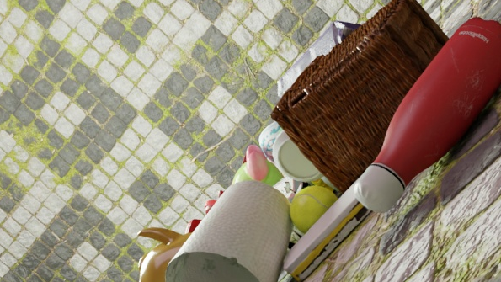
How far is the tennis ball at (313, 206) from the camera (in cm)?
99.0
